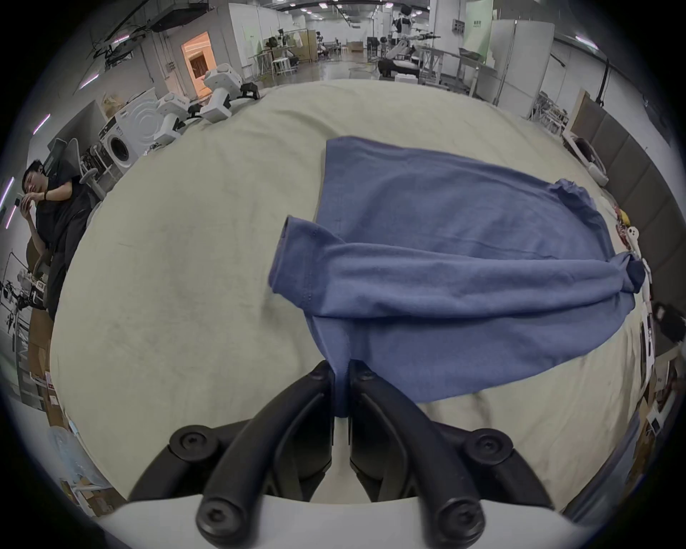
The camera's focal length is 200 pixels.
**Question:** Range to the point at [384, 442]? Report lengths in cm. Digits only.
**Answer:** 5.7

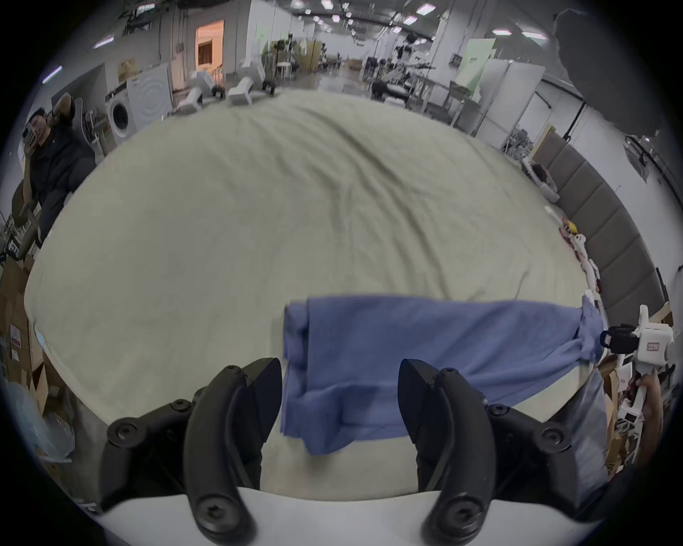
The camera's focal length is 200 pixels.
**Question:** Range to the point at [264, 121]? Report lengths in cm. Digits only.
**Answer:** 38.2

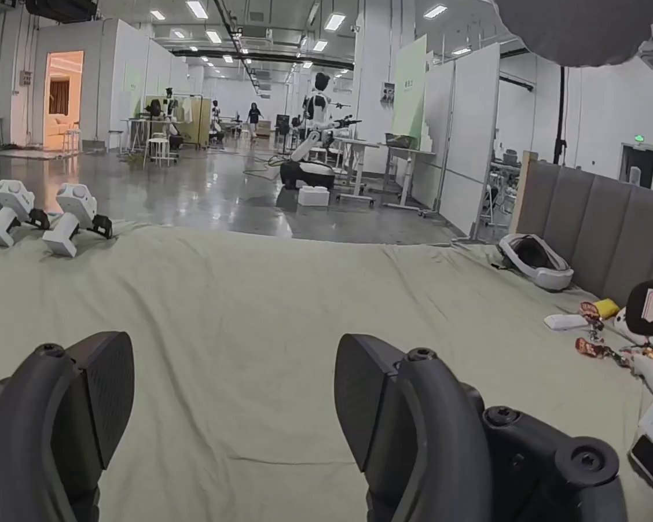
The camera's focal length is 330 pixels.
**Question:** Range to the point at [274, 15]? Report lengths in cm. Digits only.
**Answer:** 624.5

